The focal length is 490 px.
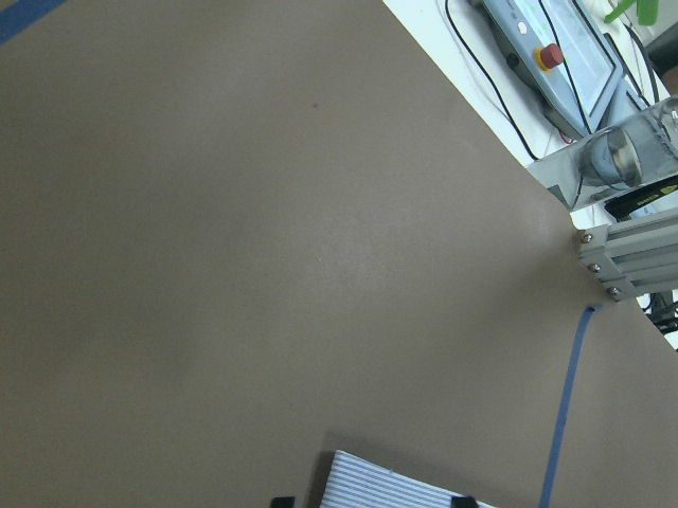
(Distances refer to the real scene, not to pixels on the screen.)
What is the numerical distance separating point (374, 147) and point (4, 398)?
229 mm

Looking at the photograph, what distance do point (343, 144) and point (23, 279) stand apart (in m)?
0.181

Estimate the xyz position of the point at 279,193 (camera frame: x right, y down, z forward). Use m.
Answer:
(-0.032, -0.034, 0.261)

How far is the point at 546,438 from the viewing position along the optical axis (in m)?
0.342

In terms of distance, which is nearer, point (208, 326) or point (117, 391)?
point (117, 391)

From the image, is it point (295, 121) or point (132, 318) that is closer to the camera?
point (132, 318)

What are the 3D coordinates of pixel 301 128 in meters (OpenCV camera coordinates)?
(-0.022, -0.073, 0.279)

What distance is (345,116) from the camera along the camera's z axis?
301 millimetres

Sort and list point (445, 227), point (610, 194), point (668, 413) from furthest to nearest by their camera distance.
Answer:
point (610, 194), point (668, 413), point (445, 227)

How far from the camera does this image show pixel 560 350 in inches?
14.82

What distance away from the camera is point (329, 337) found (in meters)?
0.259

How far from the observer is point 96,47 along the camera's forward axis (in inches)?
8.71

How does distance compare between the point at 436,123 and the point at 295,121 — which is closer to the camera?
the point at 295,121

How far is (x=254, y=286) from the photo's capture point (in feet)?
0.789

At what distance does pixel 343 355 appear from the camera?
261 mm

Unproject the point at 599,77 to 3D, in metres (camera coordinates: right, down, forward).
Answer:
(0.377, -0.261, 0.714)

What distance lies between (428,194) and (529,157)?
34.4 cm

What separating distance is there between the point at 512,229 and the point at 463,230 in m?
0.056

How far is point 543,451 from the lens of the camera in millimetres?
337

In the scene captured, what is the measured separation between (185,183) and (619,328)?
39.1 cm

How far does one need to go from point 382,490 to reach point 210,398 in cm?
10.2

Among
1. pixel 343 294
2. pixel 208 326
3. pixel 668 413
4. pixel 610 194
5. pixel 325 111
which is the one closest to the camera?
pixel 208 326

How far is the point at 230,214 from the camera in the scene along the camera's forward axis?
0.242m
